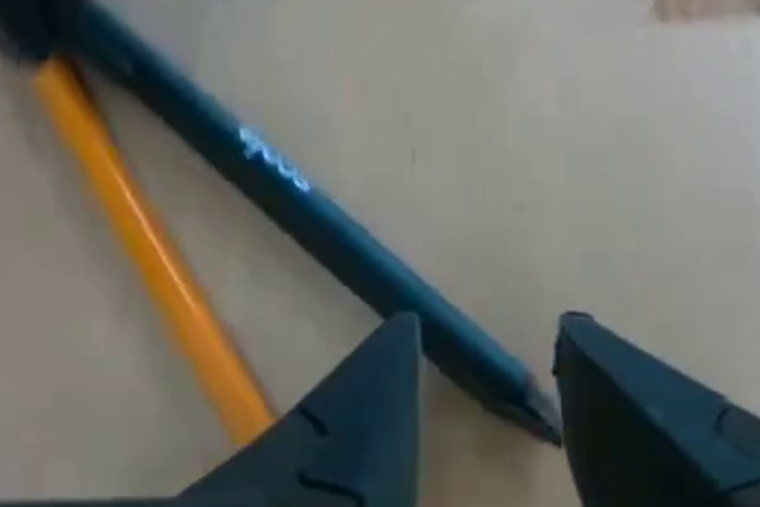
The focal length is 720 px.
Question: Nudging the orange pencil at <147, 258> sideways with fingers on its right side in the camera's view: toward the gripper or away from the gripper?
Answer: Away from the gripper.

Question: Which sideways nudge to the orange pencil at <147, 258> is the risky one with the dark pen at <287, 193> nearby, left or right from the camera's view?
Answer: Right.

